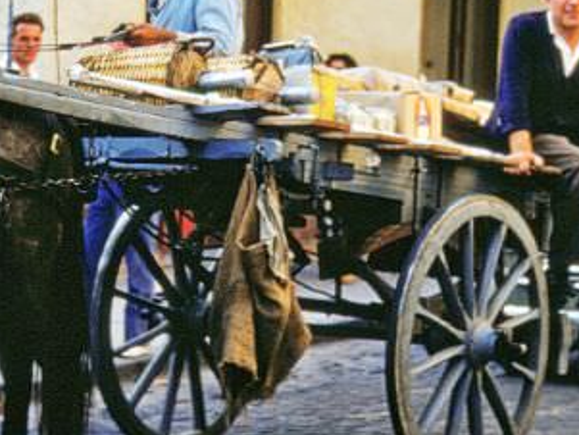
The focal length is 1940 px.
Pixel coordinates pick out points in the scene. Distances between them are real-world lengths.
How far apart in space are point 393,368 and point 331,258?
76cm

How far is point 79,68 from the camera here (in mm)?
7165

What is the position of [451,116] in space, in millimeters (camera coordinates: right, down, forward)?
(778, -486, 9355)

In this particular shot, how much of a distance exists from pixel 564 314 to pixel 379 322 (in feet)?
3.24

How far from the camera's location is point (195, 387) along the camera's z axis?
8579mm

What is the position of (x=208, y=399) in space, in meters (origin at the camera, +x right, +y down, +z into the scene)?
(-0.39, 0.88, 9.50)

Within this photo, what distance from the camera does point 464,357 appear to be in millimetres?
7953

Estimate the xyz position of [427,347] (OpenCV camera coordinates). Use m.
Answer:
(0.57, 0.54, 8.08)

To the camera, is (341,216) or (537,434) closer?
(341,216)

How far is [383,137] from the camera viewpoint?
7.51 meters

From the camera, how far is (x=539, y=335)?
330 inches

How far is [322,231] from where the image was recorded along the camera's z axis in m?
7.85

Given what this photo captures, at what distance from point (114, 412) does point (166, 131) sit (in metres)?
1.75

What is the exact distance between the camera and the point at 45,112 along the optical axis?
7032 mm

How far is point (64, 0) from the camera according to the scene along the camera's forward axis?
13729mm

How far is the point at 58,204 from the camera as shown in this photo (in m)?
7.14

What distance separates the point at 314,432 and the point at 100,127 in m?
2.78

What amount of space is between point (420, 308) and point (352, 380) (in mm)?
3708

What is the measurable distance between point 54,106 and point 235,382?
46.5 inches

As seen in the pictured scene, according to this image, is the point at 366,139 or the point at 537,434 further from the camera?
the point at 537,434
